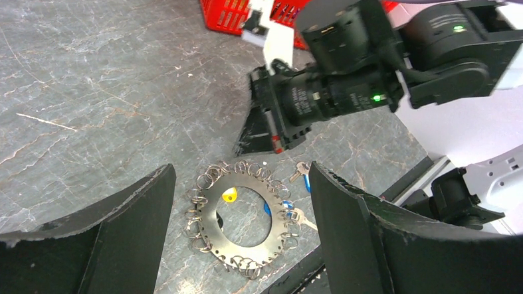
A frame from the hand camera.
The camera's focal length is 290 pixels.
1. Is the robot hand farther right than the yellow tag seen at (230, 194)?
Yes
2. Would a rightward motion of the gripper carry it away from the key seen at (300, 218)?
No
3. Does forward motion of 6 in put the gripper's fingertips on the near side of the point level with the key seen at (300, 218)?
No
4. Can you tell me whether moving the gripper 8.5 in forward would bring its fingertips beyond the yellow tag seen at (230, 194)?
Yes
